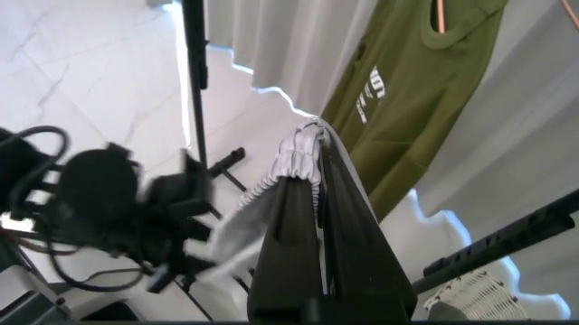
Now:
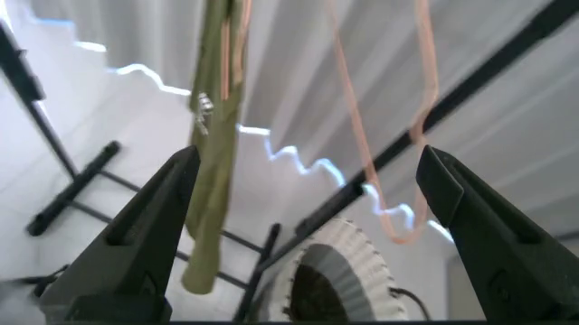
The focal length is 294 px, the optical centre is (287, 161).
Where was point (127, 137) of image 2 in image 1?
[252, 147]
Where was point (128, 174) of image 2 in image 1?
[244, 180]
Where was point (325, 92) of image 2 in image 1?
[472, 129]
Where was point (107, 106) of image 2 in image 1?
[243, 117]
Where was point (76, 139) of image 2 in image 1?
[212, 140]
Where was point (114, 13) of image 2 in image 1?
[270, 39]
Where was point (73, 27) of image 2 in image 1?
[233, 53]
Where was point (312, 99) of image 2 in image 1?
[453, 136]
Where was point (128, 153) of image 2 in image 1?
[250, 161]
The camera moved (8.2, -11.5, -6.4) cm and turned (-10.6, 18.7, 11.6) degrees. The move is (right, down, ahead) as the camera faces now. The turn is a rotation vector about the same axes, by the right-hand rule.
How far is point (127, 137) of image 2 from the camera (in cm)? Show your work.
Match in image 1: (252, 147)
Lens distortion: small
Without the rotation = (252, 147) rotated by (10.6, -18.7, -11.6) degrees = (136, 106)
Shift in y = 106 - 137 = -31 px
Pixels from centre = 106 - 161 = -55 px
Depth = (focal length * move down - pixels from centre * move ahead) / shift = (294 * (-11.5) - (-55) * (-6.4)) / (-31) = (-3381 - 352) / (-31) = -3733 / (-31) = 120.4 cm
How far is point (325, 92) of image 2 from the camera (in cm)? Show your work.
Match in image 1: (472, 129)
Lens distortion: small
Without the rotation = (472, 129) rotated by (10.6, -18.7, -11.6) degrees = (349, 55)
Shift in y = 55 - 92 = -37 px
Pixels from centre = 55 - 161 = -106 px
Depth = (focal length * move down - pixels from centre * move ahead) / shift = (294 * (-11.5) - (-106) * (-6.4)) / (-37) = (-3381 - 678.4) / (-37) = -4059.4 / (-37) = 109.7 cm
